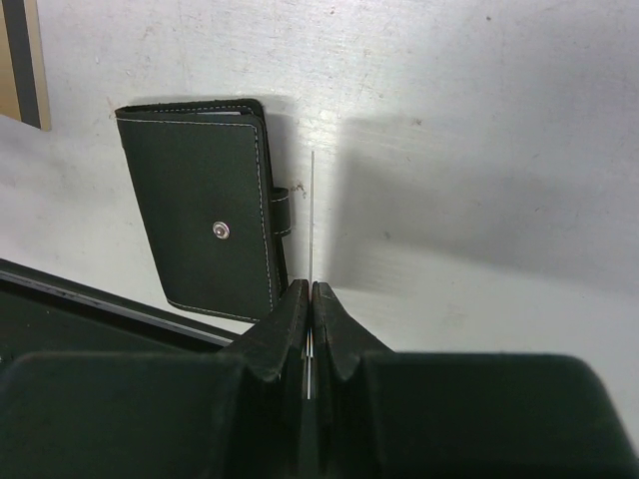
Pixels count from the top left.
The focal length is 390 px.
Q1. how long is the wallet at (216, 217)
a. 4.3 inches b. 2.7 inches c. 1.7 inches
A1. a. 4.3 inches

